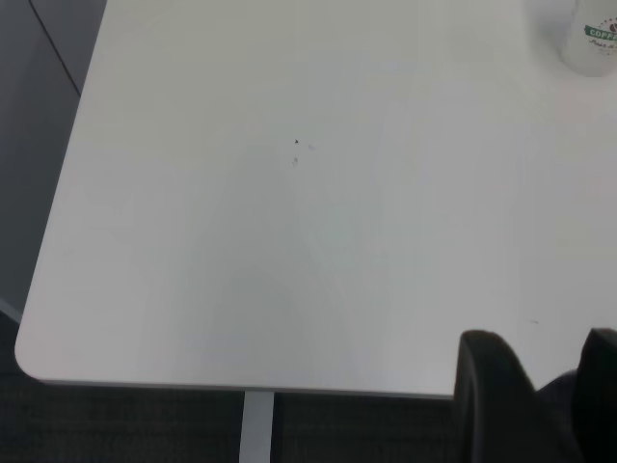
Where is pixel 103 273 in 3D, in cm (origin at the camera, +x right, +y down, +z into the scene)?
(-17.8, 2.9, 50.1)

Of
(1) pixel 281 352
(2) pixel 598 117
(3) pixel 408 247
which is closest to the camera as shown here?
(1) pixel 281 352

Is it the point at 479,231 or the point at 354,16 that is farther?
the point at 354,16

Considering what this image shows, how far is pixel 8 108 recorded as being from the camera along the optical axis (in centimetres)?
85.5

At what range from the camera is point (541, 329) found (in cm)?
47.5

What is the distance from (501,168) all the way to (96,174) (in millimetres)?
370

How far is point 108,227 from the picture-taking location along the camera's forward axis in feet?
1.706

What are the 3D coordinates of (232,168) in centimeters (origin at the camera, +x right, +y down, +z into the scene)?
(-7.6, -6.5, 54.5)

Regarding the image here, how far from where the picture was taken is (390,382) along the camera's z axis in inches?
18.05

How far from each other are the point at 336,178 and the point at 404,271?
0.352ft

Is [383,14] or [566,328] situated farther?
[383,14]

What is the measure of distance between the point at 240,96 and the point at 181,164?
93 millimetres

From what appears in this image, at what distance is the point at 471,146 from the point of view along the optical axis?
1.816ft

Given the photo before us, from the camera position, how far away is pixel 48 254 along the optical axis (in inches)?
20.06

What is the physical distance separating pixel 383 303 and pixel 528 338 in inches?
4.61

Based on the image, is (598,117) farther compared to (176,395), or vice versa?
(176,395)

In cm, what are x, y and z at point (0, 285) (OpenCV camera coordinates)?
(-45.9, 6.9, 87.0)

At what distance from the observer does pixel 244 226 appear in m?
0.519

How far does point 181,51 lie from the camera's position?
60.7cm

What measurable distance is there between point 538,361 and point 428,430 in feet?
2.423

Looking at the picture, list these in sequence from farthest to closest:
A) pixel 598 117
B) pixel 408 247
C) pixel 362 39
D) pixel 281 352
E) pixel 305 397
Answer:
pixel 305 397
pixel 362 39
pixel 598 117
pixel 408 247
pixel 281 352

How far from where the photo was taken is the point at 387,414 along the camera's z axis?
3.809 feet

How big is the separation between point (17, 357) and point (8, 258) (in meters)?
0.471
